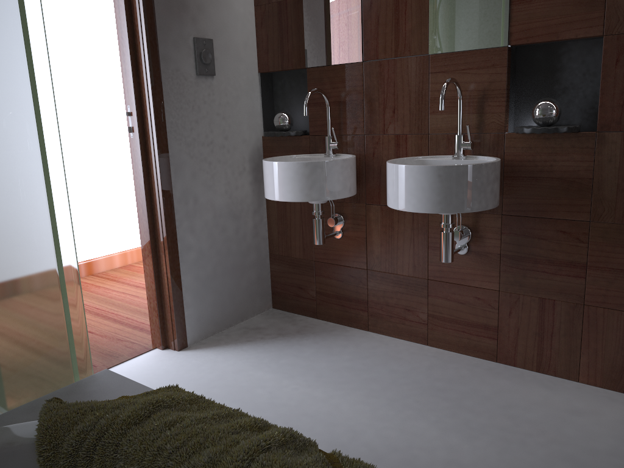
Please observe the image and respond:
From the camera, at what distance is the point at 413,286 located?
2.45m

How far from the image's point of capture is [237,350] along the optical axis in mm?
2511

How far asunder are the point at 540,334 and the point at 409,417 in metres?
0.66

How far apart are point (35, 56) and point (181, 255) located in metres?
1.40

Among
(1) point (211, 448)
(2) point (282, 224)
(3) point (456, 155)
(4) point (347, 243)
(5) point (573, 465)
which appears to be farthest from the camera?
(2) point (282, 224)

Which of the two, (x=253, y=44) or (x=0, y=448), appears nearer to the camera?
(x=0, y=448)

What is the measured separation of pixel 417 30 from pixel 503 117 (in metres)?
0.51

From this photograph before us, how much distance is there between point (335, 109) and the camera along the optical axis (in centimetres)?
252

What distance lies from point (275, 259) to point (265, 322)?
35cm

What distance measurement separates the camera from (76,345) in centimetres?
131

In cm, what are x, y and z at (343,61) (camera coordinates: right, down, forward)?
(14, -78, 244)

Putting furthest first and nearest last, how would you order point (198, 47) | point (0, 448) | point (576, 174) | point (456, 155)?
point (198, 47), point (456, 155), point (576, 174), point (0, 448)

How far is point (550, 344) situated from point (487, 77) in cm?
107

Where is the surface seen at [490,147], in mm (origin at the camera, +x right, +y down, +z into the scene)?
(700, -337, 2114)

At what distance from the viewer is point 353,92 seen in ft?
8.01

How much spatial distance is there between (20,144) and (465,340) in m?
1.87

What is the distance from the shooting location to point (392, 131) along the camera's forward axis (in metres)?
2.36

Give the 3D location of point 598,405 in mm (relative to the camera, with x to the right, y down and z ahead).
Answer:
(1023, 612, 1927)

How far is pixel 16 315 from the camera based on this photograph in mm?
1185

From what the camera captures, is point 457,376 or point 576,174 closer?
point 576,174

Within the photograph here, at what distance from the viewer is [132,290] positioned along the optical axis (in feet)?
11.3

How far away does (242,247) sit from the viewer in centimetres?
279

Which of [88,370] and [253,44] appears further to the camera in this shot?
[253,44]
